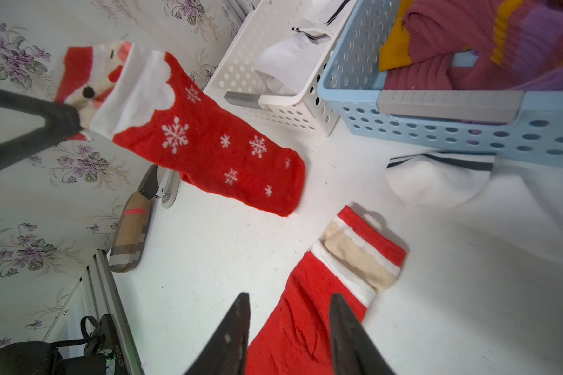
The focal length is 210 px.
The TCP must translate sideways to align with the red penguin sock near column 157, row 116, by 0.098 meters left.
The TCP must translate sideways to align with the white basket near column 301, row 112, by 0.016 meters right.
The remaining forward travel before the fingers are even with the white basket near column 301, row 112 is 0.192 meters.
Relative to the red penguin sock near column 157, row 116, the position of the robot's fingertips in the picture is lower.
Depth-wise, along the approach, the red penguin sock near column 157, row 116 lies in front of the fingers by 0.101 meters.
